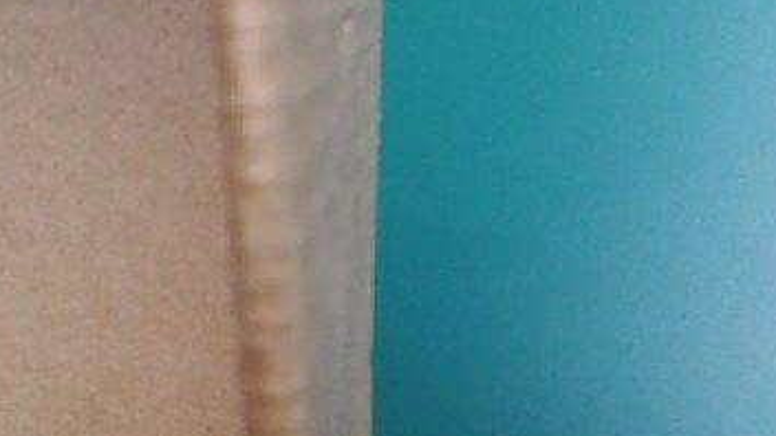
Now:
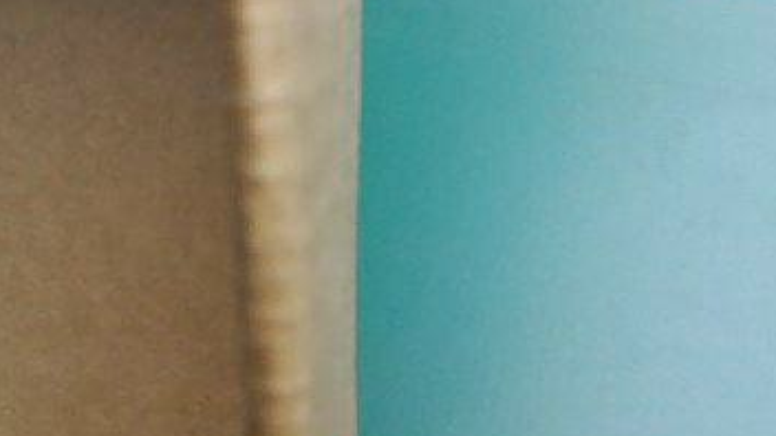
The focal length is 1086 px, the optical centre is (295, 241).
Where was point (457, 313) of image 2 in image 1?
[576, 114]
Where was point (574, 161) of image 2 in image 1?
out of view
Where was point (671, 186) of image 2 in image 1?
out of view
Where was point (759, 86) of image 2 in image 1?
out of view
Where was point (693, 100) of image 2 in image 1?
out of view
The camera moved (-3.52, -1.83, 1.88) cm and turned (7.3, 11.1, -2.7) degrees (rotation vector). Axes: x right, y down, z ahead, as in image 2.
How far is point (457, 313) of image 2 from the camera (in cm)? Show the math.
Match in image 1: (576, 114)
Lens distortion: small
With the camera's turn undone = (576, 114) rotated by (-7.3, -11.1, 2.7) degrees = (361, 263)
Disparity in x = 361 - 457 = -96 px
Pixels from centre = 361 - 295 = 66 px
Depth = (focal length * move right - pixels from centre * move ahead) / disparity = (1086 * (-3.52) - 66 * 1.88) / (-96) = (-3822.72 - 124.08) / (-96) = -3946.8 / (-96) = 41.1 cm
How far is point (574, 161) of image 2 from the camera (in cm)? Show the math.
Match in image 1: out of view, so can't triangulate
Estimated depth: about 42.8 cm
